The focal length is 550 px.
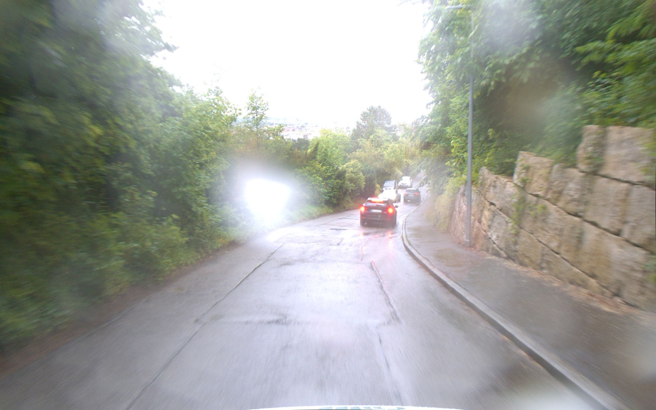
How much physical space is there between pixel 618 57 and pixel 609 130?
102 cm

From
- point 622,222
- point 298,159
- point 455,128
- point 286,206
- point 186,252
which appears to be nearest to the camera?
point 622,222

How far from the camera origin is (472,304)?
8.02m

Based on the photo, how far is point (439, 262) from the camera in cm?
1234

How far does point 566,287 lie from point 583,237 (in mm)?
888

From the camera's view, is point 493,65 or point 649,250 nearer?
point 649,250

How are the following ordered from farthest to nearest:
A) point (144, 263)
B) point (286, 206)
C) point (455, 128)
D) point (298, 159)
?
point (298, 159) → point (286, 206) → point (455, 128) → point (144, 263)

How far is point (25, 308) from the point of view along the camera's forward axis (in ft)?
18.6

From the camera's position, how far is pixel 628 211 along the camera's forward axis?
7.28 metres

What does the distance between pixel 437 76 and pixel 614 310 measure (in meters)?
9.60

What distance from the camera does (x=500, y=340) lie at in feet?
19.9

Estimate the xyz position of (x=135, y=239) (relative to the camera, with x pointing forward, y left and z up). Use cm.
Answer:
(962, 345, -63)

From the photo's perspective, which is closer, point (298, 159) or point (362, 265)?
point (362, 265)

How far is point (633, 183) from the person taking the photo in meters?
7.19

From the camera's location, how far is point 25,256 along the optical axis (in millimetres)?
6641

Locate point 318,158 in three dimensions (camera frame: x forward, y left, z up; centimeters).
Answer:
(4172, 111, 313)

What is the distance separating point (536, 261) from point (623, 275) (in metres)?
3.06

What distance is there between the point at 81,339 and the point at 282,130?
26.2 meters

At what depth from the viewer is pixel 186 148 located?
40.7 feet

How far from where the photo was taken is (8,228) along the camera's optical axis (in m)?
6.06

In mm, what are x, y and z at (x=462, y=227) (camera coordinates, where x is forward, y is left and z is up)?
(18469, -4310, -815)

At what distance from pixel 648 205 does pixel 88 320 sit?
698cm

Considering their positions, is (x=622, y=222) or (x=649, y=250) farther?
(x=622, y=222)
